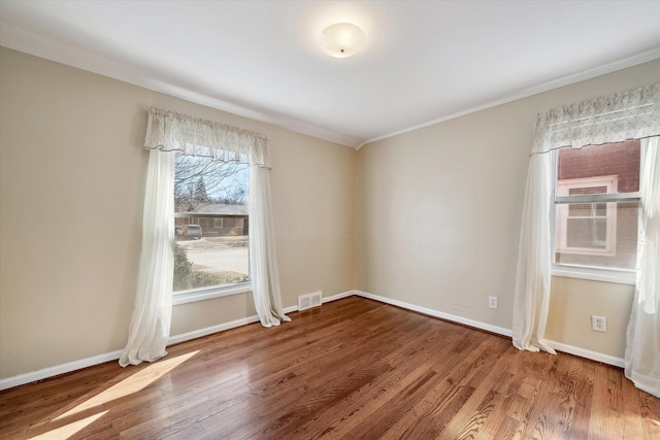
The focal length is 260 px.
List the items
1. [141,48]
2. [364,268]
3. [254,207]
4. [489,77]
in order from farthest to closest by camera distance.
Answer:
[364,268], [254,207], [489,77], [141,48]

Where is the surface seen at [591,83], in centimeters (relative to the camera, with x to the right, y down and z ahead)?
(230, -120, 231)

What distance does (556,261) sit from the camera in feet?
8.39

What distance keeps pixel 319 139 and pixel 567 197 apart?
9.68 ft

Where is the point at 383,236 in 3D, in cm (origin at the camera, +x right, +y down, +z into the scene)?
(81, 25, 404)

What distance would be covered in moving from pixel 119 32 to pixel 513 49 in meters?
2.88

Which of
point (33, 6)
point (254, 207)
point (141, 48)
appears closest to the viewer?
point (33, 6)

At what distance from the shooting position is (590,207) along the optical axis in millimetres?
2398

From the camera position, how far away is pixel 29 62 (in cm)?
196

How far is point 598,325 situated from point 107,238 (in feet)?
14.1

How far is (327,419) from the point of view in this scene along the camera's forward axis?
1.64 m

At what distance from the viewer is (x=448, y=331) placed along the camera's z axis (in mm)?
2953

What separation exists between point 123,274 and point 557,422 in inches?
134

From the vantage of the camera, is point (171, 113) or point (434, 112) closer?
point (171, 113)

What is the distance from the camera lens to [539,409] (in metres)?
1.73

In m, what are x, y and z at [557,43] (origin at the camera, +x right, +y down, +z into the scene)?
(1.66, -1.29, 1.92)

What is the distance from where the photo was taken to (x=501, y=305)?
2.85 m

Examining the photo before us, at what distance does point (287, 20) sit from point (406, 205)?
2661 millimetres

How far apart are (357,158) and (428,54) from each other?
7.84 feet

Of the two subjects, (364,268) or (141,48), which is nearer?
(141,48)

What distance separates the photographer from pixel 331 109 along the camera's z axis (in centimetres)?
311

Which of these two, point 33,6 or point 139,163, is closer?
point 33,6

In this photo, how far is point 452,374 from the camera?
83.7 inches
